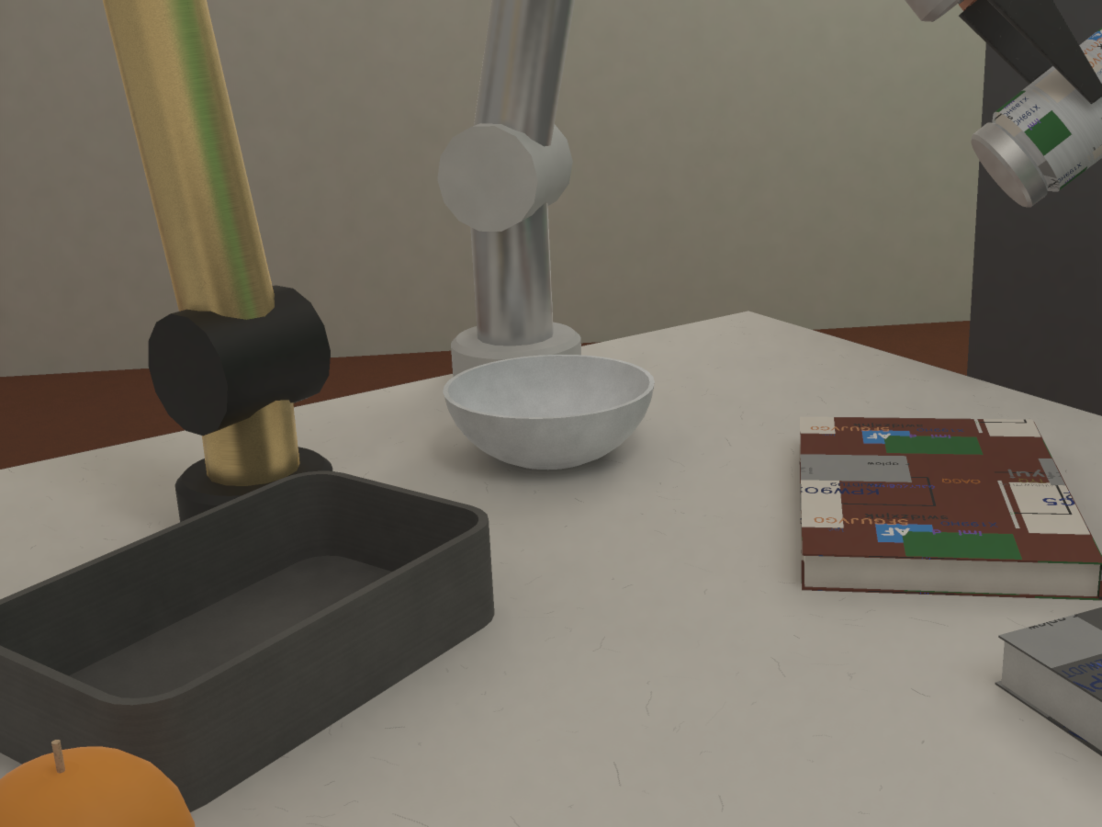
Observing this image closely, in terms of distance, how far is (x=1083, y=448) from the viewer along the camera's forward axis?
82.0 centimetres

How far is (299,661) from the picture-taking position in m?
0.538

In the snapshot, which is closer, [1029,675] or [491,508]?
[1029,675]

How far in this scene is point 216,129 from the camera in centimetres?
68.7

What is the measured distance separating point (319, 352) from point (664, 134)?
2948mm

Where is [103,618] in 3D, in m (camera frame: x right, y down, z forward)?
(-0.202, 0.093, 0.612)

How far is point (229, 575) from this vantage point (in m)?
0.669

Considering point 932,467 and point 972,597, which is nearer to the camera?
point 972,597

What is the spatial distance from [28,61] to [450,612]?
3.220 m

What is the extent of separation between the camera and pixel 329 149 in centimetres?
352.1

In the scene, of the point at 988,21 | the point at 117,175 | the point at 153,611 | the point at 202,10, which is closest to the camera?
the point at 153,611

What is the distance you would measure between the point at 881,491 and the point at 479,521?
0.227 m

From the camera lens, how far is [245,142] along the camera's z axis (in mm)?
3503

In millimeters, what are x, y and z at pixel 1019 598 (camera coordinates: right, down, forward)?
(221, 87, 639)

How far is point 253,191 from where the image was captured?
11.627 ft

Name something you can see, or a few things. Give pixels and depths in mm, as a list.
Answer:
- tray (229,607): 659 mm
- jar (1043,134): 796 mm

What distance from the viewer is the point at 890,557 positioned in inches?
25.34

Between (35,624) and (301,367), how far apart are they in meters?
0.200
